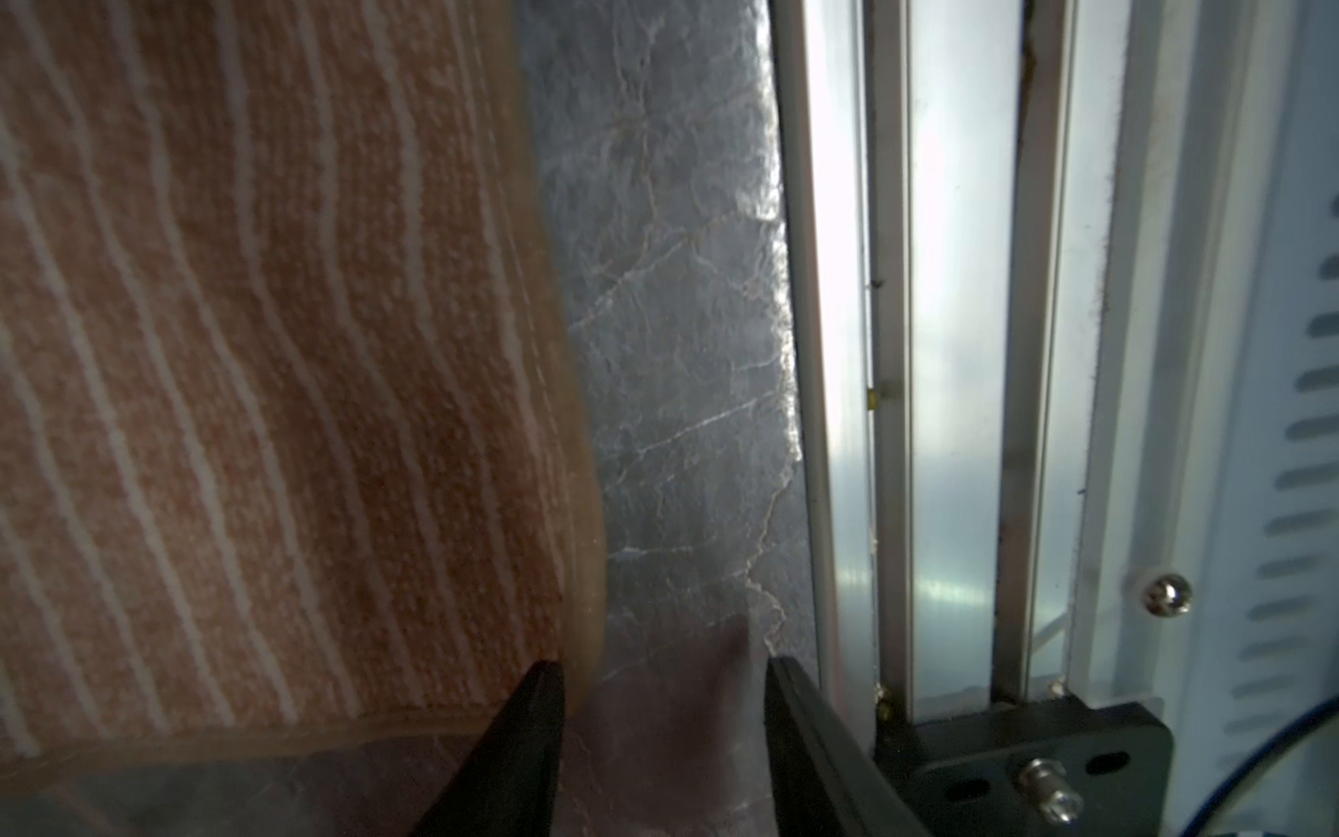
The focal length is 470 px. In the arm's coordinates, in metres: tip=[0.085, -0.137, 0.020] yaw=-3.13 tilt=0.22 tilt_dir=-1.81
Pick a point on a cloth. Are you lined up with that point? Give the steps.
Cloth: at (252, 364)
Going straight down, the gripper lands at: (663, 638)
Gap right in the picture ≈ -0.075 m
Gap up in the picture ≈ 0.060 m
Picture right, in the arm's axes = (cos(yaw), sin(yaw)) = (cos(-3.13), sin(-3.13)) = (-1.000, -0.012)
Picture up, in the arm's axes = (-sin(yaw), cos(yaw)) = (0.012, -1.000)
Move = gap right * picture right + gap up * picture up = -0.075 * (-1.000, -0.012) + 0.060 * (0.012, -1.000) = (0.076, -0.059) m
Goal = tip + move = (0.085, -0.137) + (0.076, -0.059) = (0.161, -0.196) m
Distance to move = sqrt(0.076^2 + (-0.059)^2) = 0.096 m
Lined up (within 0.02 m)? 0.096 >= 0.02, so no
